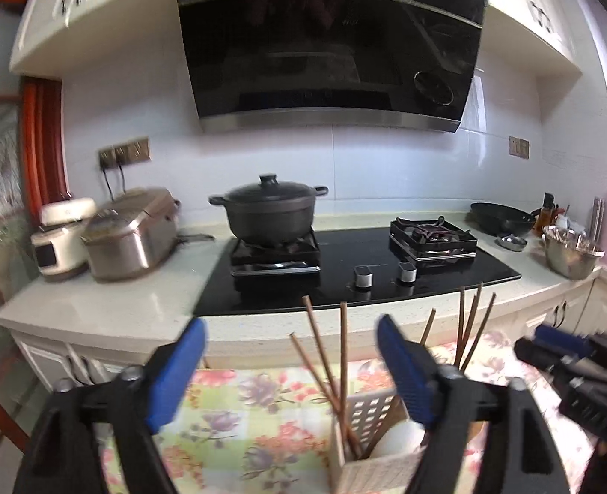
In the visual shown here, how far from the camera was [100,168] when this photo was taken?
2.684 ft

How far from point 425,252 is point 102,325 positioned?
2.591ft

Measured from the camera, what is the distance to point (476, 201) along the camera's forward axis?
39.52 inches

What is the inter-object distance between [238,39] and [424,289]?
776 millimetres

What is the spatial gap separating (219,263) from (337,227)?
44.5 cm

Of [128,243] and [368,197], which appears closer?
[128,243]

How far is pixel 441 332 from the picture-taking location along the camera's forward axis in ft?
1.512

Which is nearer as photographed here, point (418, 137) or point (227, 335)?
point (227, 335)

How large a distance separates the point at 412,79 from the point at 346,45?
0.242 meters

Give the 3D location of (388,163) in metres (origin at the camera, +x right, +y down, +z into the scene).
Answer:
(0.319, -0.313, 0.924)

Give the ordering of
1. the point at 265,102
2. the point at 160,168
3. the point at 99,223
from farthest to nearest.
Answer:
the point at 160,168, the point at 265,102, the point at 99,223

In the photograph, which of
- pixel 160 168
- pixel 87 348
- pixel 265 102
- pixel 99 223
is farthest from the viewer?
pixel 160 168

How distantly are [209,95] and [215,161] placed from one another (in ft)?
0.857

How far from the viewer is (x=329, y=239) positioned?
2.707 feet

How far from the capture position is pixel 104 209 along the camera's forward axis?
1.895 ft

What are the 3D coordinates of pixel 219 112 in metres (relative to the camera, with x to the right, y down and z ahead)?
(-0.251, -0.412, 0.705)

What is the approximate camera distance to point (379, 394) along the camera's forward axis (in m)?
0.242

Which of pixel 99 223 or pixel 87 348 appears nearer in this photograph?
pixel 87 348

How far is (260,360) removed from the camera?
0.450 m

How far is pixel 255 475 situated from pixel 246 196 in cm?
54.0

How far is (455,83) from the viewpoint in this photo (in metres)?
0.653

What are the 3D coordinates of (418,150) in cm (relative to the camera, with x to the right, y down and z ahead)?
(44.9, -37.5, 91.2)

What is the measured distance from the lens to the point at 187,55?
542 millimetres
